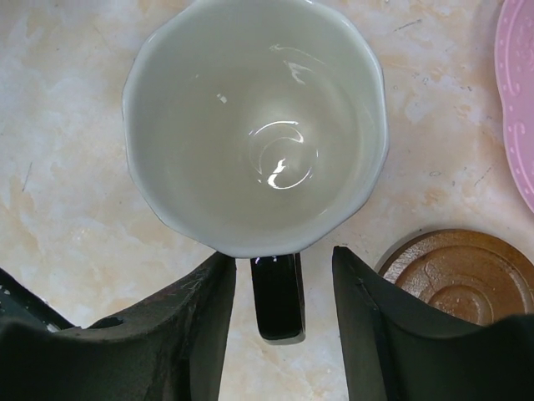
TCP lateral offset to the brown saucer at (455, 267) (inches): right 4.0
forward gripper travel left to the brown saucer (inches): 1.2
